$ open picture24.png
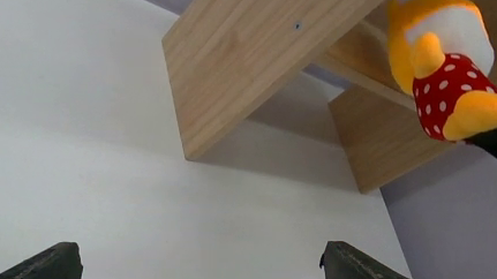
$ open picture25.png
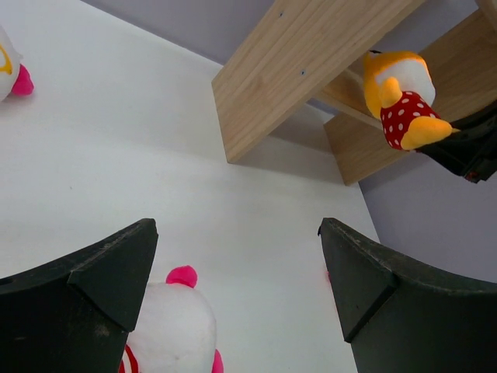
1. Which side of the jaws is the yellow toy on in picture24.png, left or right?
right
